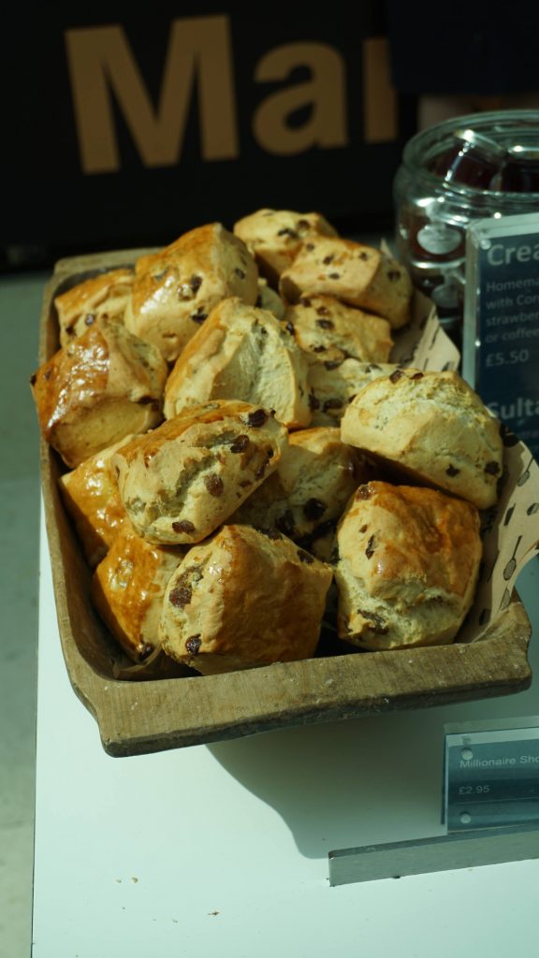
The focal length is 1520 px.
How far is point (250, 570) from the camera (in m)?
0.782
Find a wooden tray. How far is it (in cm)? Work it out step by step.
Pixel: (255, 687)
Opposite edges: (51, 553), (520, 690)
Size in pixels = sqrt((520 - 51)^2 + (690 - 553)^2) = 489 px
Actual size ≈ 24.2 cm
Distance from the camera = focal length * actual size / size in pixels = 1520 * 24.2 / 489 = 75.2 cm
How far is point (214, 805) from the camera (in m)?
0.807
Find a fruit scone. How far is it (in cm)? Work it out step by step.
Pixel: (196, 469)
Opposite edges: (127, 515), (275, 419)
Size in pixels = sqrt((275 - 127)^2 + (515 - 419)^2) = 176 px
Actual size ≈ 9.5 cm
Distance from the camera = focal length * actual size / size in pixels = 1520 * 9.5 / 176 = 82.0 cm
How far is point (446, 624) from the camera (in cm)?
80.9
